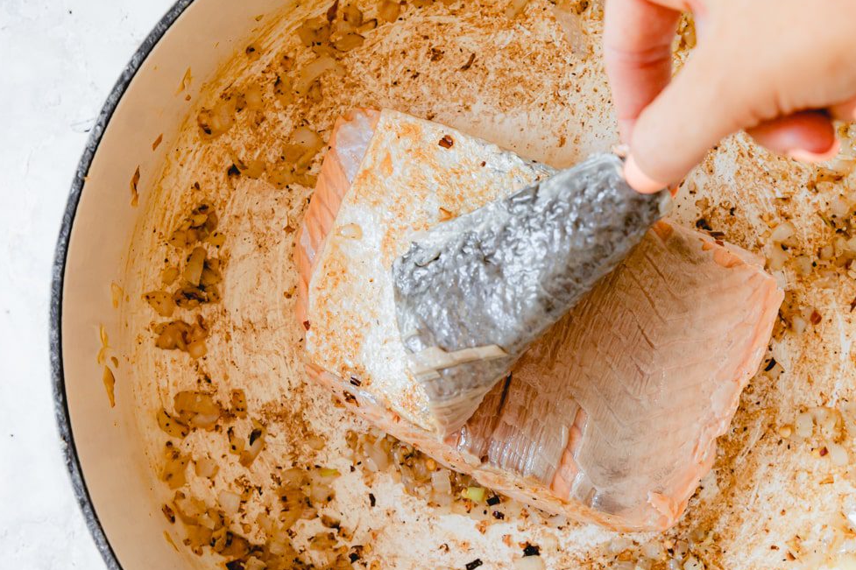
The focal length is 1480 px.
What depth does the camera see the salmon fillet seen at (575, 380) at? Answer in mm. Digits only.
485
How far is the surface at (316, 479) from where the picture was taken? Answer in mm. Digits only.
511
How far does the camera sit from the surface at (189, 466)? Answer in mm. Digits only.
503
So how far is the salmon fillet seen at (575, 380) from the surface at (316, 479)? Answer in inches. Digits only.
3.9
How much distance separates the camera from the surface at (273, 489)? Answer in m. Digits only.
0.511
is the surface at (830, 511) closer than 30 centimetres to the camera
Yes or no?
no
